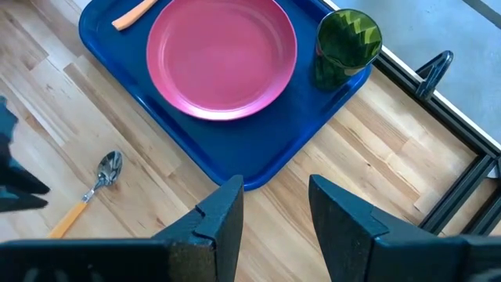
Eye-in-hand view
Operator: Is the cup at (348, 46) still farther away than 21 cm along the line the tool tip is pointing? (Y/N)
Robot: Y.
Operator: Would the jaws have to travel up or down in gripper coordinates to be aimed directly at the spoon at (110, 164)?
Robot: down
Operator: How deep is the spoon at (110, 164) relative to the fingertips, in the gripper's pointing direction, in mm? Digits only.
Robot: 280
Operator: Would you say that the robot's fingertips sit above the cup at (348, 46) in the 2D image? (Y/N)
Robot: N.
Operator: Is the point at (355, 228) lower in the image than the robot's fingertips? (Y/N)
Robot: Y.
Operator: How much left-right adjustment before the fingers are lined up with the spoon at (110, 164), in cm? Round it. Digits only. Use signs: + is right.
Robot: -25
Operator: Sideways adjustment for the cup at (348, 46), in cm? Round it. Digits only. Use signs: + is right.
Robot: +13
